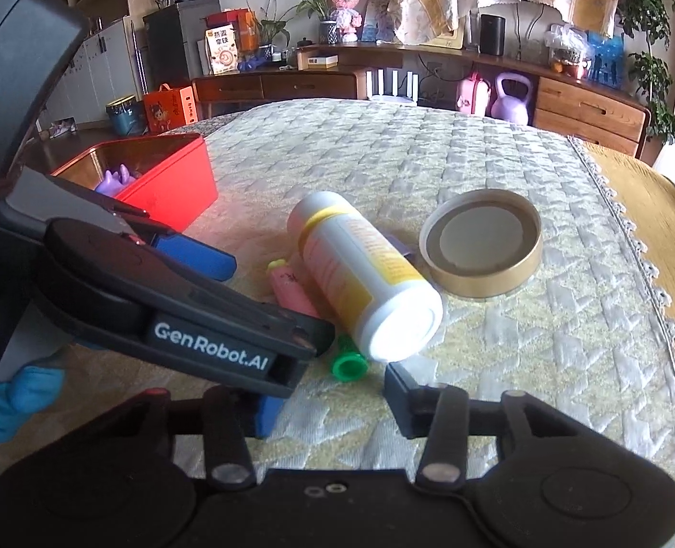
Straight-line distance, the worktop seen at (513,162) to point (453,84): 1561 millimeters.
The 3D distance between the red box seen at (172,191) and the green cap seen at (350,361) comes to 195 millimeters.
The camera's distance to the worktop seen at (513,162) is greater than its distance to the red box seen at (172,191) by 100 millimeters.
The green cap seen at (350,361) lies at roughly 162 millimeters from the camera.
